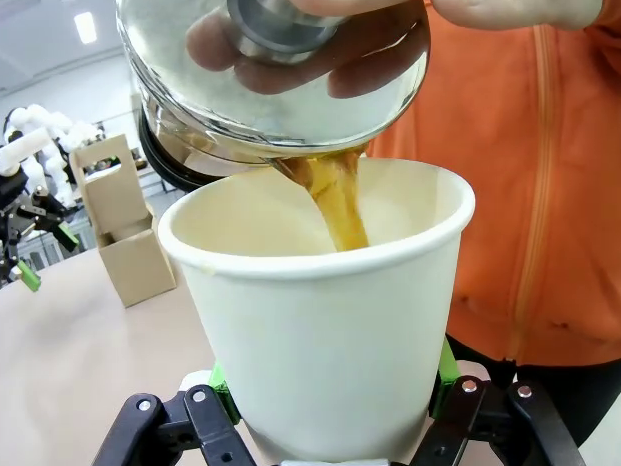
* **sensor-to-spot at pixel (x=77, y=85) distance (feet):** 16.2
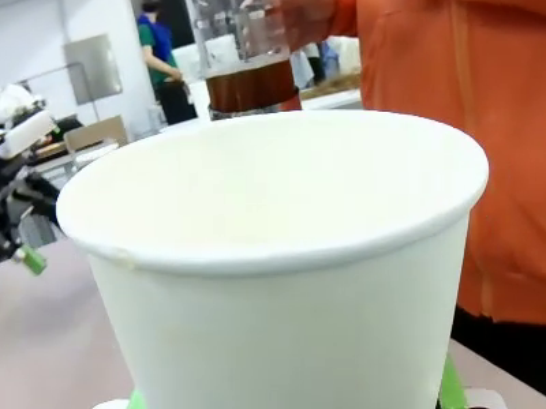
* **sensor-to-spot at pixel (x=30, y=127) distance (feet):** 1.7
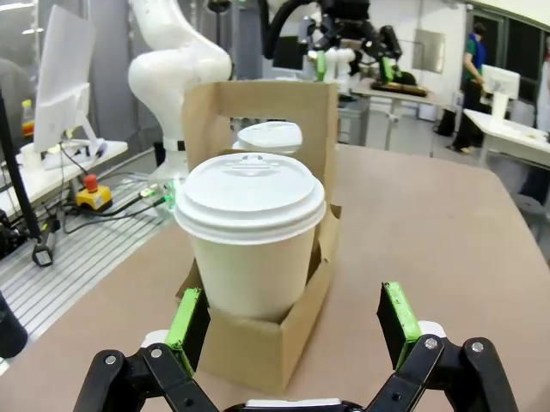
* **sensor-to-upright handle panel seen at (x=257, y=107) distance (feet):** 0.7
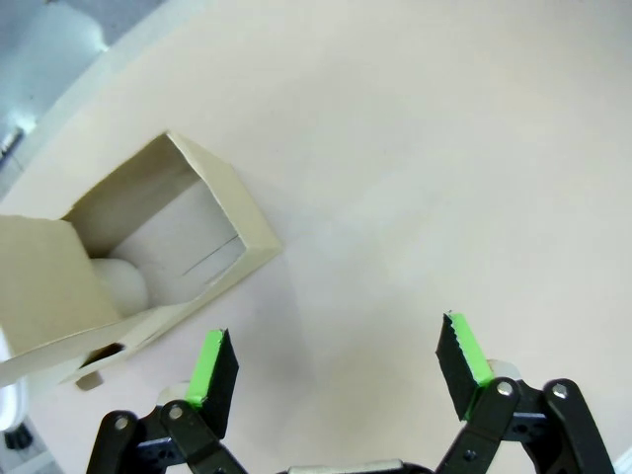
* **sensor-to-carrier seen at (x=162, y=237) distance (feet):** 0.9
